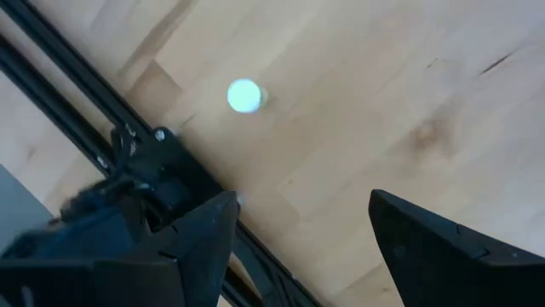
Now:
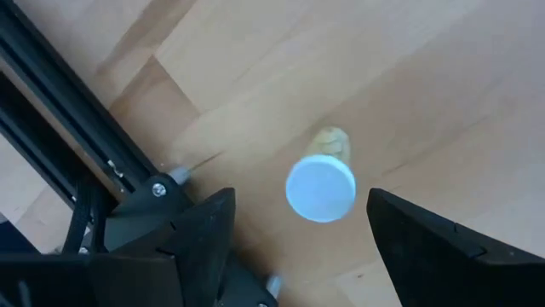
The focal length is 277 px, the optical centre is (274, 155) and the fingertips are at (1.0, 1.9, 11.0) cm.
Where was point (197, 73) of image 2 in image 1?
[180, 67]
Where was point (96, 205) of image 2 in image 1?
[120, 157]
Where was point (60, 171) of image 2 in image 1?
[92, 139]
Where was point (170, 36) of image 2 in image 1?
[164, 46]
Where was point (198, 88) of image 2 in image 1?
[181, 76]
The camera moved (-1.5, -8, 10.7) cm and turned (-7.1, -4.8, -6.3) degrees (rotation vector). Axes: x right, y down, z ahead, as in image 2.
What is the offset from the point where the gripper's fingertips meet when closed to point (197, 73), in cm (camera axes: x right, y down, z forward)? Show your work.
Match in image 1: (180, 67)
Lens distortion: small
With the camera's turn undone = (180, 67) rotated by (7.1, 4.8, 6.3) degrees = (213, 21)
Parallax in y = 21 - 73 = -52 px
Pixels from centre = 21 - 155 = -134 px
Depth = (focal length × move down - pixels from centre × move ahead) / parallax = (277 × (-8) - (-134) × 10.7) / (-52) = (-2216 - (-1433.8)) / (-52) = -782.2 / (-52) = 15.0 cm
Right of the camera = (x - centre x) × depth / focal length = (197 - 274) × 15.0 / 277 = -4.2 cm
Down from the camera = (y - centre y) × depth / focal length = (73 - 155) × 15.0 / 277 = -4.4 cm
From the fingertips = (right, down, depth) - fingertips = (-4.2, -4.4, 15.0) - (1.0, 1.9, 11.0) = (-5.2, -6.3, 4.0) cm
Between the fingers? no
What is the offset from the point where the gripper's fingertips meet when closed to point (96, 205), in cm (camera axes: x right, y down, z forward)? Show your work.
Match in image 1: (120, 157)
Lens distortion: small
With the camera's turn undone = (120, 157) rotated by (7.1, 4.8, 6.3) degrees = (150, 108)
Parallax in y = 108 - 205 = -97 px
Pixels from centre = 108 - 155 = -47 px
Depth = (focal length × move down - pixels from centre × move ahead) / parallax = (277 × (-8) - (-47) × 10.7) / (-97) = (-2216 - (-502.9)) / (-97) = -1713.1 / (-97) = 17.7 cm
Right of the camera = (x - centre x) × depth / focal length = (96 - 274) × 17.7 / 277 = -11.4 cm
Down from the camera = (y - centre y) × depth / focal length = (205 - 155) × 17.7 / 277 = 3.2 cm
From the fingertips = (right, down, depth) - fingertips = (-11.4, 3.2, 17.7) - (1.0, 1.9, 11.0) = (-12.4, 1.3, 6.7) cm
Between the fingers? no
